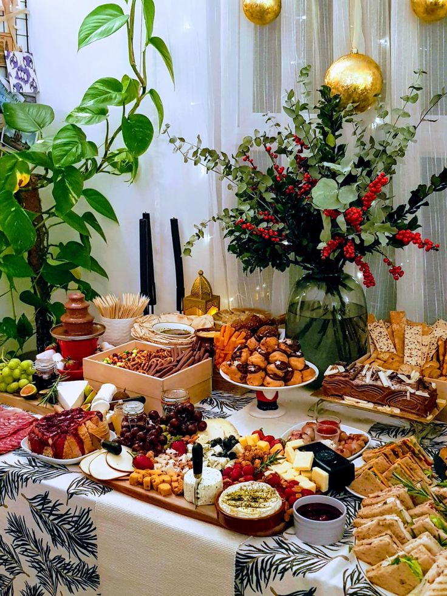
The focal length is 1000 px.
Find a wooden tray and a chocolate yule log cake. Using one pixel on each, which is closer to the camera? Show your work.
Wooden tray: pixel (164, 500), depth: about 227.3 cm
Chocolate yule log cake: pixel (381, 388), depth: about 256.7 cm
Compare the depths: 227.3 < 256.7
Closer to the camera: wooden tray
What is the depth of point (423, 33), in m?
2.838
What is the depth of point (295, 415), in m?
2.717
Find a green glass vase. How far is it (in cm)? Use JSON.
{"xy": [328, 318], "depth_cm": 276.8}
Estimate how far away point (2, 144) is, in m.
3.514
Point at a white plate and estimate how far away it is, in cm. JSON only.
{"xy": [273, 388], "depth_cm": 261.9}
